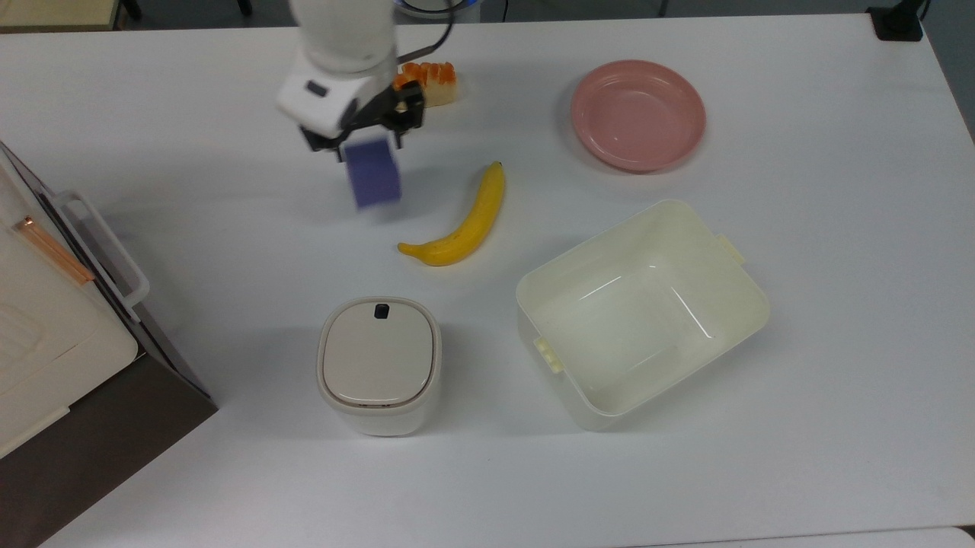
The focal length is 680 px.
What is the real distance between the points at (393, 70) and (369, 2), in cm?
11.8
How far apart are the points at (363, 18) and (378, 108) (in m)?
0.15
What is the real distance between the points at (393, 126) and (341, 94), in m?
0.16
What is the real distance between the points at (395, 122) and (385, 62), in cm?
15.2
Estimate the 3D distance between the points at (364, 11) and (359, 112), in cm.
15.8
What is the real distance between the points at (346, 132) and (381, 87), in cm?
11.8
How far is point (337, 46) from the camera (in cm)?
58.2
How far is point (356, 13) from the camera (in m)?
0.54
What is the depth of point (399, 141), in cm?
83.0
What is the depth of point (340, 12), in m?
0.54
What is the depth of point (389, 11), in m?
0.58
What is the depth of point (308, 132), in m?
0.75
